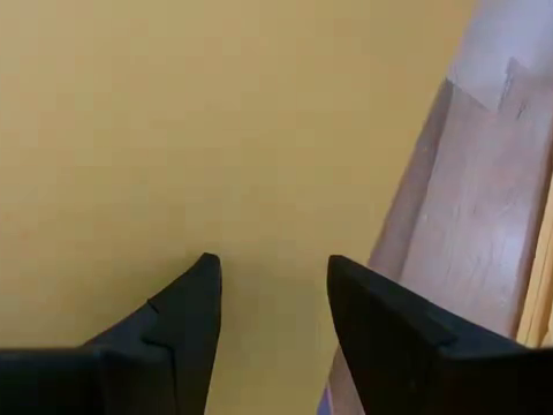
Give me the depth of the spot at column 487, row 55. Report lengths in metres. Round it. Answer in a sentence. Relative to the camera, the spot at column 487, row 55 sits at a depth of 0.14 m.
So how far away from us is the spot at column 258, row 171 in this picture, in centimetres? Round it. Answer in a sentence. The spot at column 258, row 171 lies at roughly 11 cm from the camera.
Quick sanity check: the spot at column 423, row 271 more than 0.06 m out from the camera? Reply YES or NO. YES
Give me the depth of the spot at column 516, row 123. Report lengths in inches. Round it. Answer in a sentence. The z-distance from the camera to the spot at column 516, row 123 is 6 in.
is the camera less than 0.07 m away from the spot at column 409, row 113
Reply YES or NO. NO
